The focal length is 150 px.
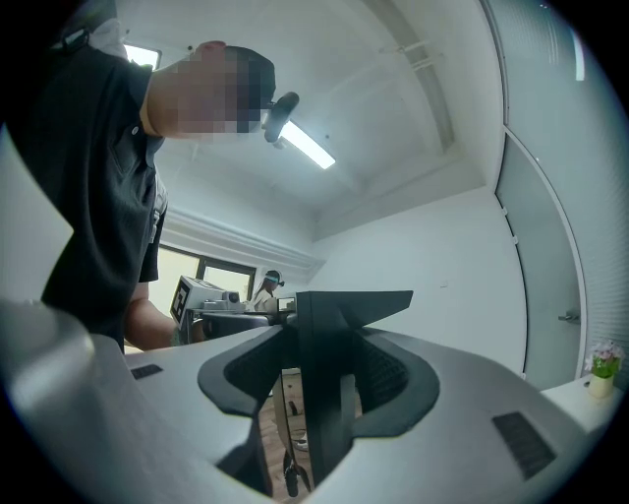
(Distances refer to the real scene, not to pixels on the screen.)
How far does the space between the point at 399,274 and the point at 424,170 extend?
1.672 m

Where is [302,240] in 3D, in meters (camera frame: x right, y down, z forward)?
(-0.290, -0.206, 3.040)

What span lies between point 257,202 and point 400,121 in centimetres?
257.4

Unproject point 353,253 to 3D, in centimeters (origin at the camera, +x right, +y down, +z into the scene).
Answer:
(60.2, 4.5, 237.5)

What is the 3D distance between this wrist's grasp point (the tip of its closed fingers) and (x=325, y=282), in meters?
2.563

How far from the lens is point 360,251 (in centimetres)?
228.3

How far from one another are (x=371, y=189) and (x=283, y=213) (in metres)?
1.733

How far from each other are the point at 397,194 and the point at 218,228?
2645 mm

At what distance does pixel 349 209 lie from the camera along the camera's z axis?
276.0 centimetres

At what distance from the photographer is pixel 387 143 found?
71.88 inches

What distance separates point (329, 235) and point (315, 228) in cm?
52.1

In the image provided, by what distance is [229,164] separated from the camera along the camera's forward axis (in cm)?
219.7

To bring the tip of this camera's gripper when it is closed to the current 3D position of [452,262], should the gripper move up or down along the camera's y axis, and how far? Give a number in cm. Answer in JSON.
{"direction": "down", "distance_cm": 7.5}

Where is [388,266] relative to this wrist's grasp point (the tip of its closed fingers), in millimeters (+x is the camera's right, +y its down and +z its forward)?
(978, 156, 1767)

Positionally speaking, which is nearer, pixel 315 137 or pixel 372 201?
pixel 315 137

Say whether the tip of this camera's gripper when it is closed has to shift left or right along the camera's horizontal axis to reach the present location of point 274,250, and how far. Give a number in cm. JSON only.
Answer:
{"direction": "left", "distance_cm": 65.0}

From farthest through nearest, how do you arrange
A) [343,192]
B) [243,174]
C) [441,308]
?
[343,192] → [243,174] → [441,308]

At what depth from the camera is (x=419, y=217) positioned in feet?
5.646

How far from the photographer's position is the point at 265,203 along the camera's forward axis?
2.614m

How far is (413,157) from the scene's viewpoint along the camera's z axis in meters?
1.968

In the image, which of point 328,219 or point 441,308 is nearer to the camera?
point 441,308

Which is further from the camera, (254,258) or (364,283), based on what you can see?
(254,258)

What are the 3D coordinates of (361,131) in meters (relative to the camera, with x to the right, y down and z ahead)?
(0.629, -1.673, 1.711)

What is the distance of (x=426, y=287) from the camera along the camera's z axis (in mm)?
1448

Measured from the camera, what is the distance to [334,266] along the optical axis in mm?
2580

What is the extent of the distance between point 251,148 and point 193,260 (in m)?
1.955

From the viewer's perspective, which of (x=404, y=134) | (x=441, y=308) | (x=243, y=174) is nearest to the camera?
(x=441, y=308)
